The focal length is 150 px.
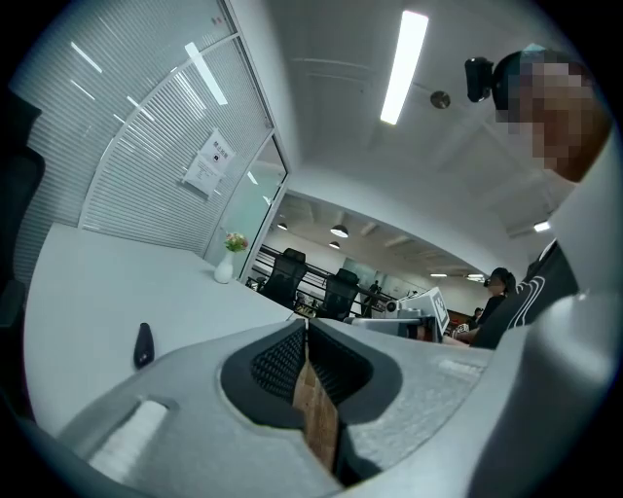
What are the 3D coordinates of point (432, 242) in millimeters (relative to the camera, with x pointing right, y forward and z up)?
(2173, 2171, 86)

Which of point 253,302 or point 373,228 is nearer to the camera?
point 253,302

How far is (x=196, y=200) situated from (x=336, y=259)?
4.341 m

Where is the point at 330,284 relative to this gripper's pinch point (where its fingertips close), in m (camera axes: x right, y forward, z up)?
(0.276, 1.913, -0.470)

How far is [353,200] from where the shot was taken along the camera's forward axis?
2.420 m

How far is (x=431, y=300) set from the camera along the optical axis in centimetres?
17.4

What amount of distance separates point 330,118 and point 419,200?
227.2 centimetres

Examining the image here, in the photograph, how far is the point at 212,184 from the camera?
3.624ft

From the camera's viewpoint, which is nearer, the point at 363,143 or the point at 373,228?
the point at 363,143

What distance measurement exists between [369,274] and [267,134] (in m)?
4.780

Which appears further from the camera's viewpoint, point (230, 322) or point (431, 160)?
point (431, 160)

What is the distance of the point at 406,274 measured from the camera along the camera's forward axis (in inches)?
185.87

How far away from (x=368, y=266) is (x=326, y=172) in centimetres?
353.2

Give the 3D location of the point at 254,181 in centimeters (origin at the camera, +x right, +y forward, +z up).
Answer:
(-71.2, 172.1, 84.7)

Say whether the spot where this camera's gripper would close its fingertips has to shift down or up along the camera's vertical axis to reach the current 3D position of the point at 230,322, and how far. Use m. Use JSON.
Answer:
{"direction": "down", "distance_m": 0.232}

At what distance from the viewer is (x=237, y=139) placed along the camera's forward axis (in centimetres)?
112.1

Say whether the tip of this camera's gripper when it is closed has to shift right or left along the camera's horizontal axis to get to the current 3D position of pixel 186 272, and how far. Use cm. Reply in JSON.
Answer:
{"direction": "left", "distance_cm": 69.4}

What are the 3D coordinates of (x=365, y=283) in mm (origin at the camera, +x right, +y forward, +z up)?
(1880, 4758, -1233)

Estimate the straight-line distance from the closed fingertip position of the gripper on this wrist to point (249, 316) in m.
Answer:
0.610

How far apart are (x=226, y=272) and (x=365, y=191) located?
249.0 cm

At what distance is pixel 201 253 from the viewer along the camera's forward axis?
4.133 ft

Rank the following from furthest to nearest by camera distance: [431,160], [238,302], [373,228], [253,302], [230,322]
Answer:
[373,228] → [431,160] → [253,302] → [238,302] → [230,322]

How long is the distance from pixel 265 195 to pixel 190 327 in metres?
2.094

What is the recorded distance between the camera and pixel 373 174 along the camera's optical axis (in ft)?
8.106

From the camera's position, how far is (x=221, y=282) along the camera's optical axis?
79.1 centimetres

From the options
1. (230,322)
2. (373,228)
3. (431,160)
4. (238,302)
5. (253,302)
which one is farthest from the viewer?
(373,228)

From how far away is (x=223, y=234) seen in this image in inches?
59.31
